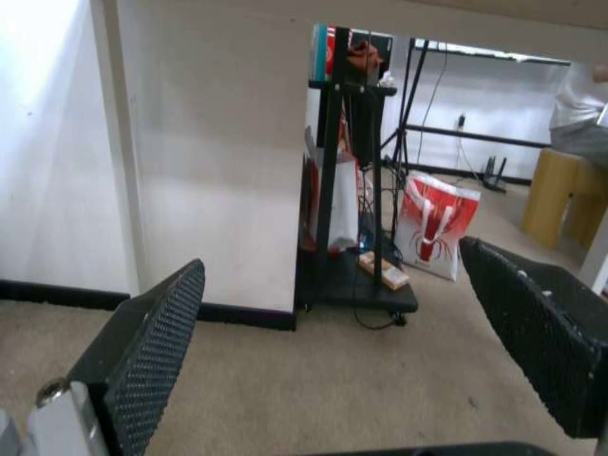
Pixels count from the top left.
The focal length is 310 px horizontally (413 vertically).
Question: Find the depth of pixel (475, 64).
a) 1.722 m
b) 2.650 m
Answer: b

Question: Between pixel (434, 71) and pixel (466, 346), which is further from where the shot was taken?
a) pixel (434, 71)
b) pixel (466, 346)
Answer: a

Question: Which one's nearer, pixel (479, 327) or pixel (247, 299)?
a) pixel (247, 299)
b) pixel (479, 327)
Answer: a

